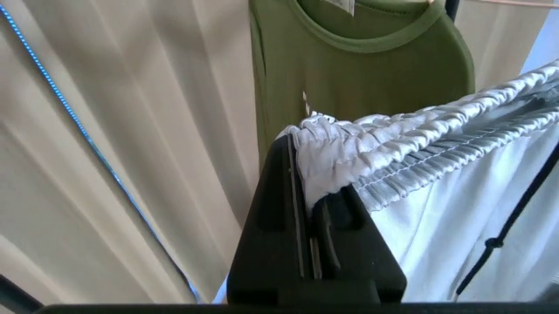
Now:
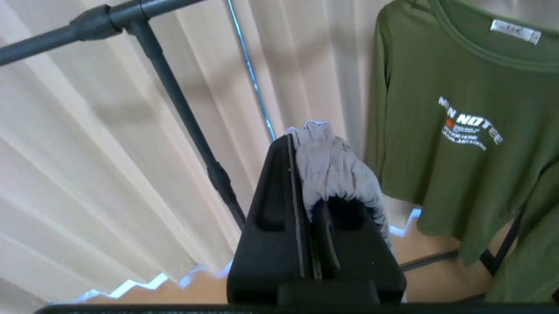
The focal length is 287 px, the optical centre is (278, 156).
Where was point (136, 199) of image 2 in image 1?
out of view
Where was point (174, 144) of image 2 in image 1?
out of view
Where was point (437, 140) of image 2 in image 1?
hidden
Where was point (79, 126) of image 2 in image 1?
out of view
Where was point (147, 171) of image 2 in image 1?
out of view
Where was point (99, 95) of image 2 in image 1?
out of view
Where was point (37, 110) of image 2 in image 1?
out of view
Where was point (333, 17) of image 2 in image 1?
out of view
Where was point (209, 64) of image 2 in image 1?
out of view
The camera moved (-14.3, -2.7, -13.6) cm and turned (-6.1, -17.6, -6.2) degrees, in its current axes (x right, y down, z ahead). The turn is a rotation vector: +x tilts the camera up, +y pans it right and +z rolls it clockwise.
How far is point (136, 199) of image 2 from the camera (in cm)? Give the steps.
Same point in image 1: out of view, so can't triangulate
Estimated depth ≈ 76.4 cm
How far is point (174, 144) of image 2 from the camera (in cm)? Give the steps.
Same point in image 1: out of view, so can't triangulate
Estimated depth ≈ 64.9 cm
